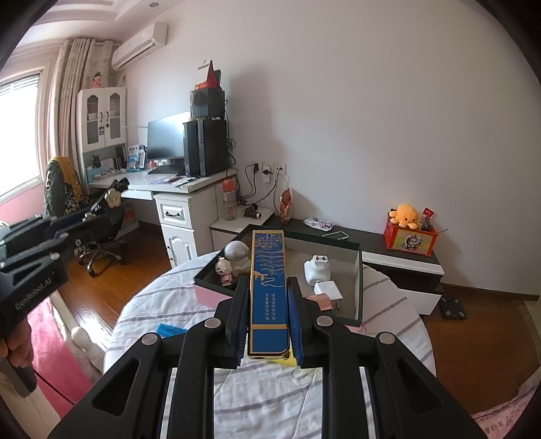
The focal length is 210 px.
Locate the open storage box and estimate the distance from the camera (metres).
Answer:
[359,280], 0.345 metres

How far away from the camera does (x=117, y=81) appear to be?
1.534 meters

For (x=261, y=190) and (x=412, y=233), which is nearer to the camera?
(x=412, y=233)

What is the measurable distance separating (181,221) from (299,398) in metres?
1.130

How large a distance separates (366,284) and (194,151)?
117.9cm

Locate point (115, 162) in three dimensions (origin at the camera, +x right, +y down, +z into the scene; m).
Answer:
(-1.754, -0.796, 1.863)

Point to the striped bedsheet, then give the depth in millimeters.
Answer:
[264, 398], 202 millimeters

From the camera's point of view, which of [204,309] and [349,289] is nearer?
[204,309]

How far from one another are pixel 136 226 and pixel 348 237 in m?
2.329

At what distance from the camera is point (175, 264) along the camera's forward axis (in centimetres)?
137.0

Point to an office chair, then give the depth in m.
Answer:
[98, 233], 0.130 m

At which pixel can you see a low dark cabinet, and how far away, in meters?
(399, 258), 1.010 meters

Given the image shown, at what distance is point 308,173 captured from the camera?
1.319 metres

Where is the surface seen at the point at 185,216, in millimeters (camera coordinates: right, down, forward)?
(-457, -86, 1127)

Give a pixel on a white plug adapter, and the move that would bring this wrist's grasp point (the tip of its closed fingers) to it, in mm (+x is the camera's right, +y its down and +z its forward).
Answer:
[316, 268], offset (95, 35, 255)

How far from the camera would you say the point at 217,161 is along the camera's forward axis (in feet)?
4.273

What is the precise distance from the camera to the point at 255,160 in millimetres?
1413

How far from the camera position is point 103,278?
1.387 m

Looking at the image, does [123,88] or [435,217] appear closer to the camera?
[435,217]

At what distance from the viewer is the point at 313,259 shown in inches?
15.36

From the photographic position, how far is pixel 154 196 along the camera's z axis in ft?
3.776

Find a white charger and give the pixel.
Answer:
(326, 289)

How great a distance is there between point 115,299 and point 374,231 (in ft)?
6.384
